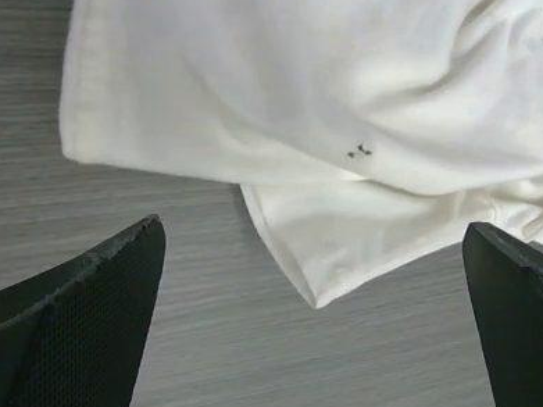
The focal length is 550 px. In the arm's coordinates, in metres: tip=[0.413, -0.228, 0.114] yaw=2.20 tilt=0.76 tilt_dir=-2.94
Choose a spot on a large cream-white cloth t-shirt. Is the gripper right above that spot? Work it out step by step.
Large cream-white cloth t-shirt: pixel (410, 32)
Spot straight below the gripper: (241, 167)
Error right in the image: about 0.080 m
Error up in the image: about 0.057 m
Image right, in the arm's axes = (cos(yaw), sin(yaw)) = (cos(2.20), sin(2.20)) = (-0.589, 0.808)
Image up, in the arm's axes = (-sin(yaw), cos(yaw)) = (-0.808, -0.589)
Move = error right * image right + error up * image up = 0.080 * (-0.589, 0.808) + 0.057 * (-0.808, -0.589) = (-0.093, 0.031) m
New position = tip + move = (0.413, -0.228) + (-0.093, 0.031) = (0.320, -0.197) m
Distance to move = sqrt((-0.093)^2 + 0.031^2) = 0.098 m
Lined up (within 0.02 m)? 0.098 >= 0.02, so no
